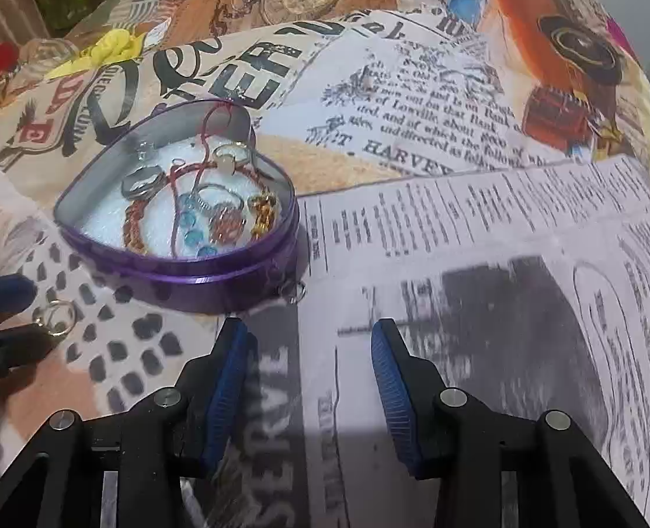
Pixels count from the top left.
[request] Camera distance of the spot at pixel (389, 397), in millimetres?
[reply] 97 mm
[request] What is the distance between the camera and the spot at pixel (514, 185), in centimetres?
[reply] 16.6 cm
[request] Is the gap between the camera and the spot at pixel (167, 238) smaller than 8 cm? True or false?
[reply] False
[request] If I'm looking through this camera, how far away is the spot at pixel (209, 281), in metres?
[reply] 0.117 m
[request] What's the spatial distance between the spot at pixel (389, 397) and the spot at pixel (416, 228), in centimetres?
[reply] 8.1 cm
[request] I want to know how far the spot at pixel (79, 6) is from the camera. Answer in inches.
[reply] 37.1 in
